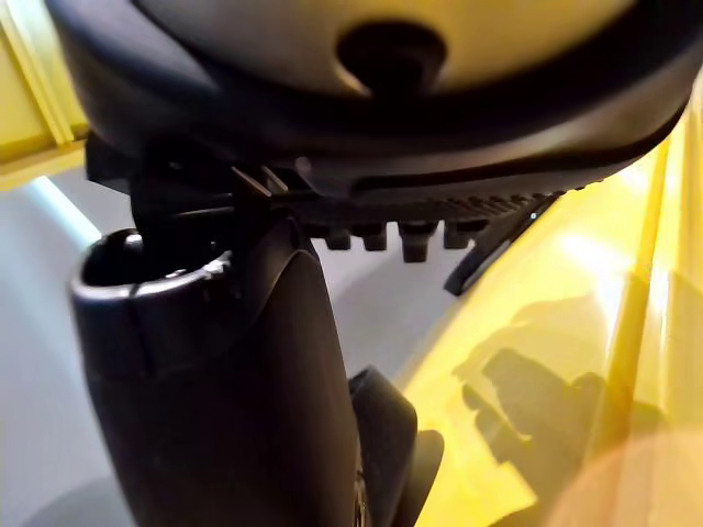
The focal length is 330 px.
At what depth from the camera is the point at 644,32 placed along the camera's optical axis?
47 mm

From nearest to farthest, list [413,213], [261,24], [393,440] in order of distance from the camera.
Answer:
[261,24]
[413,213]
[393,440]

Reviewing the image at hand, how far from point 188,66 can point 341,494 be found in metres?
0.09

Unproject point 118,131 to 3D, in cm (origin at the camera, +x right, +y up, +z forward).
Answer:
(-4.2, 2.4, 5.7)

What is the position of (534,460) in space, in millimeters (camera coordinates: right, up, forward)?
(82, -89, 154)

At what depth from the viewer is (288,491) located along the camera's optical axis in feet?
0.20

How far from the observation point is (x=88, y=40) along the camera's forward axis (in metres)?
0.05

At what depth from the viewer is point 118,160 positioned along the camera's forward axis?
0.06 metres

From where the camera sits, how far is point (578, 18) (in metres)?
0.04

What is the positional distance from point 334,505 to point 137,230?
0.07 m

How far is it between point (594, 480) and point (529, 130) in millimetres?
165

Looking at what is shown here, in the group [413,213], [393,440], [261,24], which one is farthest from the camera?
[393,440]

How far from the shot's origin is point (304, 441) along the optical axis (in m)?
0.06

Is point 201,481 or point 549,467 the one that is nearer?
point 201,481

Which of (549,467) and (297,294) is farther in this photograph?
(549,467)

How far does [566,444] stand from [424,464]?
0.07 metres

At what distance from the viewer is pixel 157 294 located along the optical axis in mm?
48

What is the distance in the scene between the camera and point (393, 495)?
102mm

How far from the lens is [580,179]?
6.3cm

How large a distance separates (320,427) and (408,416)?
6.3 centimetres

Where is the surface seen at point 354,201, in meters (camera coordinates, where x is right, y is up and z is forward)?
(-0.001, 0.013, 0.066)

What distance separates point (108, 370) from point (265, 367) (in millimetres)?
23

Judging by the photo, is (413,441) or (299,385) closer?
(299,385)
